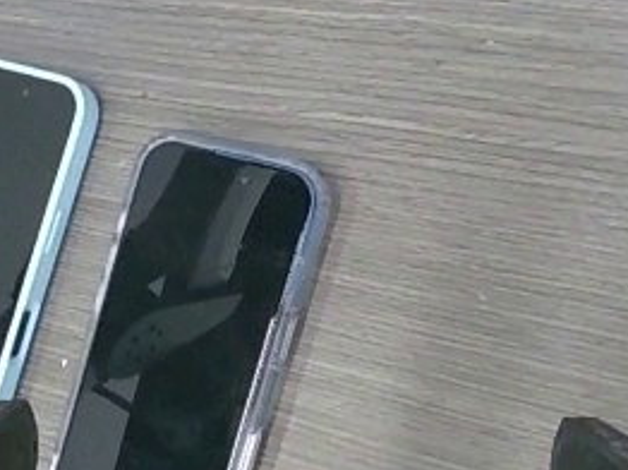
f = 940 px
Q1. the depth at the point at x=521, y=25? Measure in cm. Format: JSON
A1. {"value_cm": 30.5}

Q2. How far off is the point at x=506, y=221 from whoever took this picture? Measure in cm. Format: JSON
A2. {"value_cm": 29.6}

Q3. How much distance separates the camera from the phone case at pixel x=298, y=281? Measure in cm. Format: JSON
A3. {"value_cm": 31.0}

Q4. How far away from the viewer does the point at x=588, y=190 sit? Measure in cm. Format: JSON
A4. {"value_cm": 28.9}

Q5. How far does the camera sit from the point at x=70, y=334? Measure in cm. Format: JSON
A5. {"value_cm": 35.2}

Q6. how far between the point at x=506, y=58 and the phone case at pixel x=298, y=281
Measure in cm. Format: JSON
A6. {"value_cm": 9.8}

